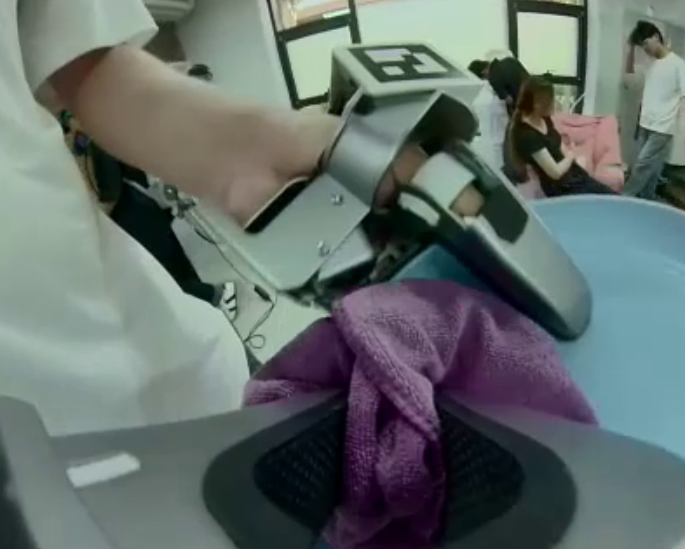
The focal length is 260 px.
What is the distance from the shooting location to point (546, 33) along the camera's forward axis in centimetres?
178.7

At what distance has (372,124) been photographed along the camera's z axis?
0.345 ft

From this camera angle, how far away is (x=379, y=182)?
106 mm

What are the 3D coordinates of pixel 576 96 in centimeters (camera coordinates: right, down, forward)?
(281.5, -223.1, 207.6)

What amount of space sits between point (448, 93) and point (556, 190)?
1.701m

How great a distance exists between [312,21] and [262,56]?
29.24 inches

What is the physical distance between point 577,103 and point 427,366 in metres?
4.069

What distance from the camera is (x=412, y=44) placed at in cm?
13.0

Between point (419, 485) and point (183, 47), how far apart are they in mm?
4661

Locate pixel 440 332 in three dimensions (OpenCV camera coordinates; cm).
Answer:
(3.8, 2.3, 9.8)

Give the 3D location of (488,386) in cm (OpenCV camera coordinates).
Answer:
(5.7, 4.6, 9.2)

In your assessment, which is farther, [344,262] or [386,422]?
[344,262]

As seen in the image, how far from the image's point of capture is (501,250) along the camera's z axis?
9.6 cm

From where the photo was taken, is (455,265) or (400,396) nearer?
(400,396)

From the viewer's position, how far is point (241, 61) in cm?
274.4

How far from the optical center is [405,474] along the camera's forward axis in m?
0.080

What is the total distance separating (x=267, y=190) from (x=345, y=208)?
0.141ft

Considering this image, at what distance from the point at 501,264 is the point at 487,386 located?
0.051 meters

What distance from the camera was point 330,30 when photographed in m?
2.462

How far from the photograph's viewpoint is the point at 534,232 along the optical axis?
3.78 inches

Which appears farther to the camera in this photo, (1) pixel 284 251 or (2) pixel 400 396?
(1) pixel 284 251
